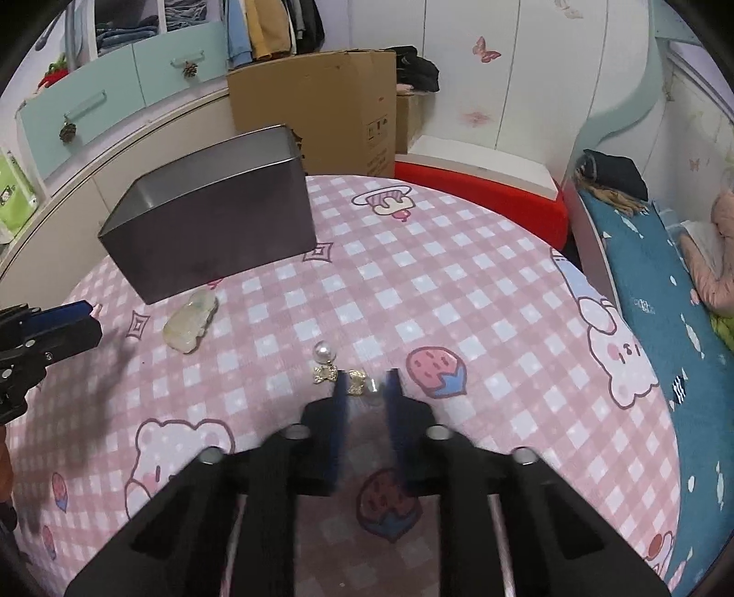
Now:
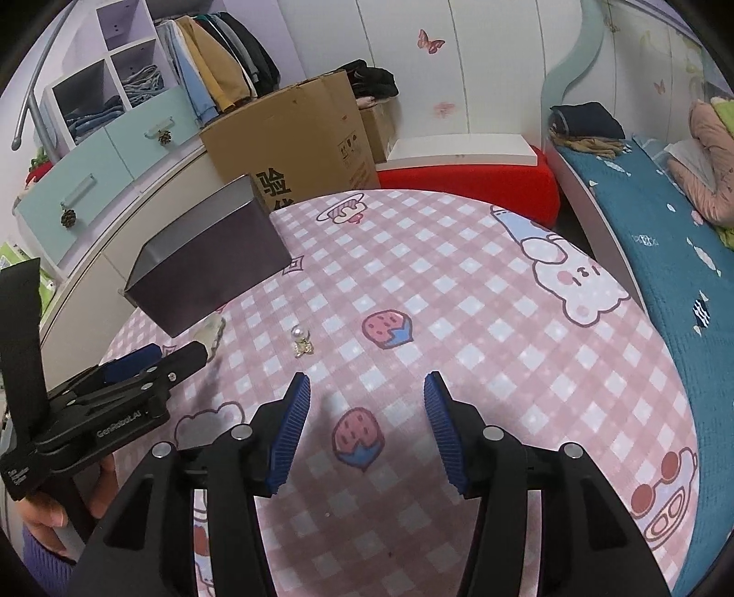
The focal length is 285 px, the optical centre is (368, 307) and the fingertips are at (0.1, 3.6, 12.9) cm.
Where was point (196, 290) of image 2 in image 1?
[189, 251]
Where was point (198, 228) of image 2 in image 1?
[215, 175]
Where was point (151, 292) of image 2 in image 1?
[133, 241]
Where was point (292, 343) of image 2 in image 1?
[311, 362]
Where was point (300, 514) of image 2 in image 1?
[306, 581]
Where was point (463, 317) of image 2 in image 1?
[521, 376]
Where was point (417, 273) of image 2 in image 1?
[475, 307]
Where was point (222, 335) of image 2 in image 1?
[212, 321]
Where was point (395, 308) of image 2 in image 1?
[448, 347]
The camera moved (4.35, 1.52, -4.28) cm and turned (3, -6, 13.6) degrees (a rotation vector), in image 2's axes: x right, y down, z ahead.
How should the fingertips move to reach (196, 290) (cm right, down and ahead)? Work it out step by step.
Match in image 1: (189, 251)
Lens distortion: too large to triangulate
Depth ≈ 21.0 cm
Right of the camera ≈ -14.7 cm
Down from the camera ≈ -1.5 cm
From the fingertips = (right, down, depth) − fingertips = (-14.7, -1.5, 21.0) − (0.1, 3.6, 12.9) = (-14.8, -5.1, 8.1) cm
Between the fingers? no
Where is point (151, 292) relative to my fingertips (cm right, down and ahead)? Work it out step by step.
Match in image 1: (133, 241)
Lens distortion: large, but it mostly cancels out here
Corrected for the turn = (133, 241) rotated by (-3, 6, -13.6) degrees = (174, 310)
Shift in x = 174 − 151 = 23 px
Pixels from centre = 174 − 368 = -194 px
Depth = (focal length × move right − pixels from centre × move ahead) / shift = (285 × 4.35 − (-194) × (-4.28)) / 23 = (1239.75 − 830.32) / 23 = 409.43 / 23 = 17.8 cm
Right of the camera ≈ -17.4 cm
Down from the camera ≈ -1.2 cm
From the fingertips = (right, down, depth) − fingertips = (-17.4, -1.2, 17.8) − (0.1, 3.6, 12.9) = (-17.5, -4.8, 4.9) cm
Between the fingers? no
